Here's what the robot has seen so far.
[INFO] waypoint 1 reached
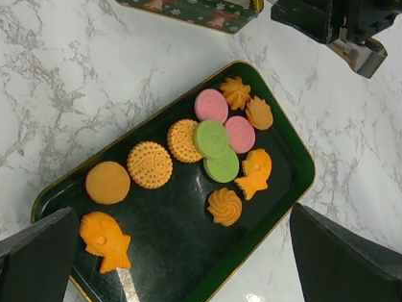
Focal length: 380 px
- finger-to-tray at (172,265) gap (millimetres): 246
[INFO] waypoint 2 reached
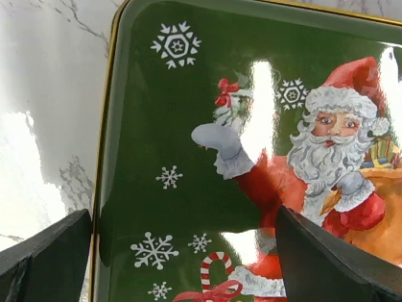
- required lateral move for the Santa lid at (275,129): right
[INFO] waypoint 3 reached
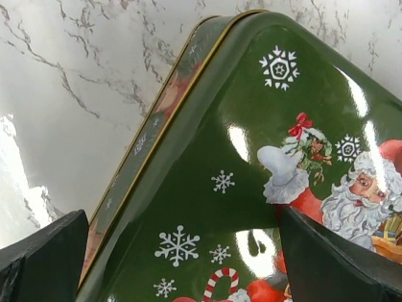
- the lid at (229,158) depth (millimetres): 138
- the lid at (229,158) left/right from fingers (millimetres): 18 right
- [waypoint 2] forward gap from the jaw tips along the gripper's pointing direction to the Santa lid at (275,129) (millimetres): 17
